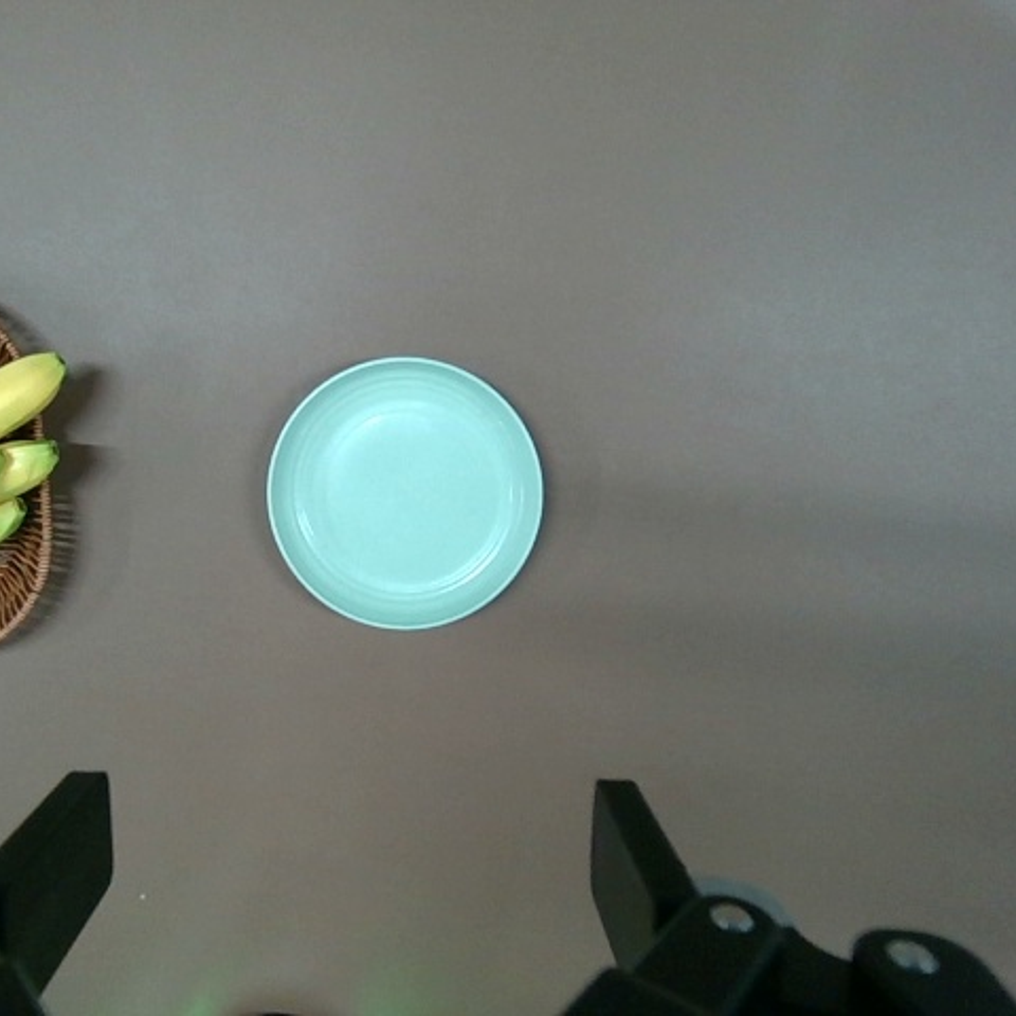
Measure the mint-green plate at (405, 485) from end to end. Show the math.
Physical span ≈ 19.9 cm
Endpoints: (267, 493), (542, 493)
Apparent span = 542 − 267 = 275 px
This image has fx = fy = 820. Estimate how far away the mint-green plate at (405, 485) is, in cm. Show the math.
Distance = focal length × physical span ÷ apparent span = 820 × 19.9 ÷ 275 = 59.3 cm
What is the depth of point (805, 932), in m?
0.670
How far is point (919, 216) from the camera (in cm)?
57.5
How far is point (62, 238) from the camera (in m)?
0.589
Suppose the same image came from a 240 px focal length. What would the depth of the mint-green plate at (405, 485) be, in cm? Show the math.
Distance = focal length × physical span ÷ apparent span = 240 × 19.9 ÷ 275 = 17.4 cm
